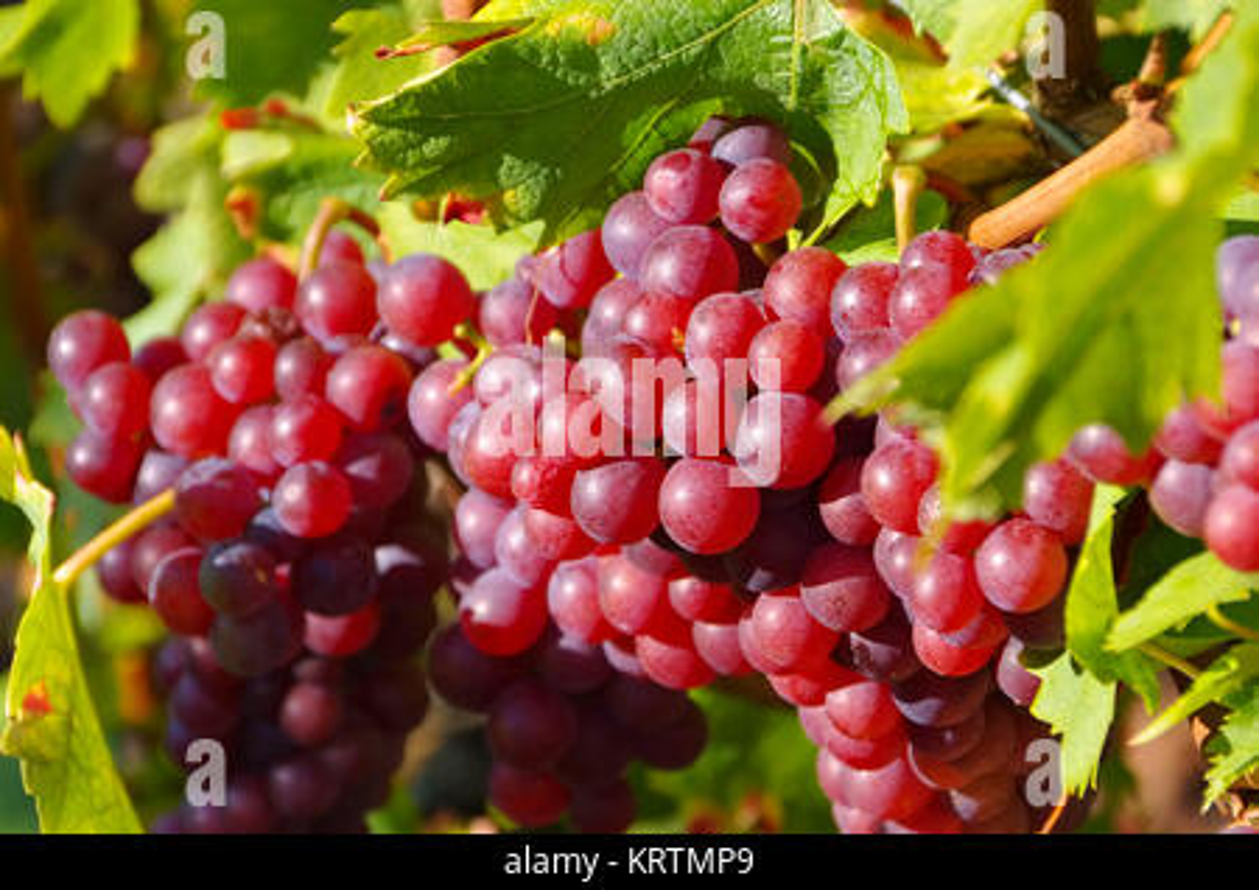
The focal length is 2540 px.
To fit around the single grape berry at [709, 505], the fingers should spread 0.018 meters.
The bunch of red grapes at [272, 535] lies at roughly 0.531 meters from the camera.
